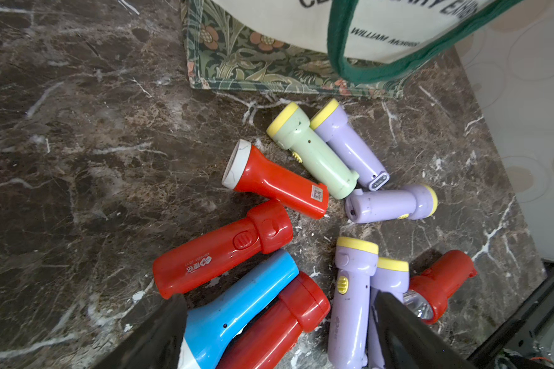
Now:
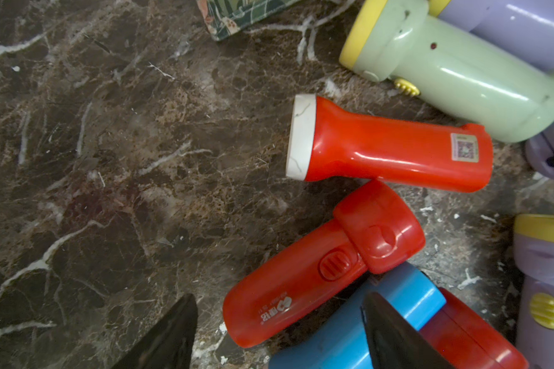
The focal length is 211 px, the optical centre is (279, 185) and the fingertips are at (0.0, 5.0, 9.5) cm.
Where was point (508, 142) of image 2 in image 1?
[337, 199]
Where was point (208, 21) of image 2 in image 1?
[190, 75]
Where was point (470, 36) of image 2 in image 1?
[325, 144]
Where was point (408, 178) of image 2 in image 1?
[289, 202]
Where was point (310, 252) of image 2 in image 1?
[229, 232]
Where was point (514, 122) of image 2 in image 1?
[337, 188]
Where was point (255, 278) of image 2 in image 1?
[185, 246]
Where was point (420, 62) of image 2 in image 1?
[303, 147]
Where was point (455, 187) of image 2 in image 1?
[310, 213]
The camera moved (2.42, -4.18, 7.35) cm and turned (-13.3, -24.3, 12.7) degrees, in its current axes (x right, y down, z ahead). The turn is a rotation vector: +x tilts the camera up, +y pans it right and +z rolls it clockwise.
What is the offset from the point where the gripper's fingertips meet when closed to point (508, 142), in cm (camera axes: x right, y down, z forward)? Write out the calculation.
Match in image 1: (337, 199)
Lens distortion: small
With the camera's turn undone = (337, 199) rotated by (13.3, 24.3, -12.7) degrees = (452, 118)
Parallax in x = 452 - 508 = -56 px
Pixels from centre = 452 - 279 = 173 px
Depth = (focal length * move right - pixels from centre * move ahead) / parallax = (211 * 2.42 - 173 * 7.35) / (-56) = (510.62 - 1271.55) / (-56) = -760.93 / (-56) = 13.6 cm
Right of the camera = (x - centre x) * depth / focal length = (508 - 279) * 13.6 / 211 = 14.8 cm
Down from the camera = (y - centre y) * depth / focal length = (142 - 185) * 13.6 / 211 = -2.8 cm
From the fingertips = (right, down, depth) - fingertips = (14.8, -2.8, 13.6) - (0.0, 5.0, 9.5) = (14.8, -7.8, 4.1) cm
Is that point where the fingertips would close? no
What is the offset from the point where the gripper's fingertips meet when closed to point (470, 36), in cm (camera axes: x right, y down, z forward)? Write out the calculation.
Match in image 1: (325, 144)
Lens distortion: small
With the camera's turn undone = (325, 144) rotated by (13.3, 24.3, -12.7) degrees = (424, 49)
Parallax in x = 424 - 470 = -46 px
Pixels from centre = 424 - 279 = 145 px
Depth = (focal length * move right - pixels from centre * move ahead) / parallax = (211 * 2.42 - 145 * 7.35) / (-46) = (510.62 - 1065.75) / (-46) = -555.13 / (-46) = 12.1 cm
Right of the camera: about 11.0 cm
Down from the camera: about -8.0 cm
From the fingertips = (right, down, depth) - fingertips = (11.0, -8.0, 12.1) - (0.0, 5.0, 9.5) = (11.0, -13.0, 2.6) cm
Is that point where the fingertips would close? no
